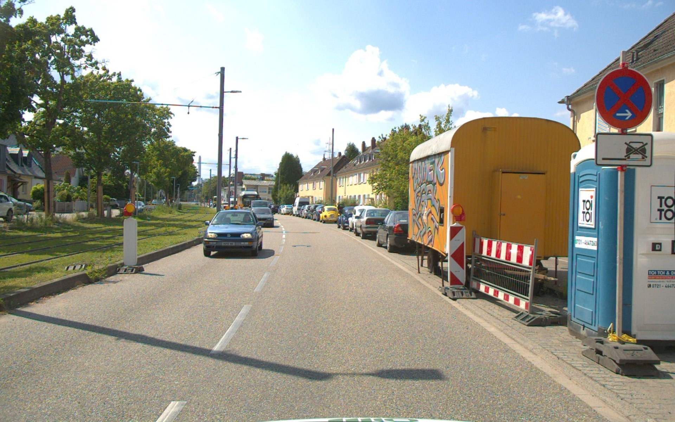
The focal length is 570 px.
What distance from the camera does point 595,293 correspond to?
6.47m

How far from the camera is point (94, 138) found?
4184 centimetres

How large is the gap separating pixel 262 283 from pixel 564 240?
5.68 m

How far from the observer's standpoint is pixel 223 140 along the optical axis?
122ft

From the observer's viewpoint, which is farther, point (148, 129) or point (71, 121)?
point (148, 129)

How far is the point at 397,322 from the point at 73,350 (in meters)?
3.94

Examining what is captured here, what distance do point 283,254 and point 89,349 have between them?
12.0 meters

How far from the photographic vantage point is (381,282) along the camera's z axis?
38.1 ft

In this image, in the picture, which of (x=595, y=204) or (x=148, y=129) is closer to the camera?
(x=595, y=204)

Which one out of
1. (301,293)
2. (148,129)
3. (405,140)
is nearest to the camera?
(301,293)

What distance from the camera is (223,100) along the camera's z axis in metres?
37.3

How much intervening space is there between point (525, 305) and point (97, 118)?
3959cm

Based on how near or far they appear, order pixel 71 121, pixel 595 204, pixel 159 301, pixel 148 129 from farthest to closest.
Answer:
pixel 148 129, pixel 71 121, pixel 159 301, pixel 595 204

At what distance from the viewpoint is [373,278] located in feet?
40.2

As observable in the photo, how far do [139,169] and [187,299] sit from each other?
51.0m

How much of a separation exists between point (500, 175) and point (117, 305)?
6.60 metres

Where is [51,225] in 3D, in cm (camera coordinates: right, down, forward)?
(-1536, 93, 2995)

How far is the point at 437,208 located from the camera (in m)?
11.2

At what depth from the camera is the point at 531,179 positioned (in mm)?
9875

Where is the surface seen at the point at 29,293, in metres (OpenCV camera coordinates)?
(-4.95, 1.29, 8.97)

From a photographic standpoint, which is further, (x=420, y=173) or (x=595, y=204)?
(x=420, y=173)

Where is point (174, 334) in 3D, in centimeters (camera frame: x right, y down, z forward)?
(-201, 144, 675)

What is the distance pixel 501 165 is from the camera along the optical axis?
33.8ft
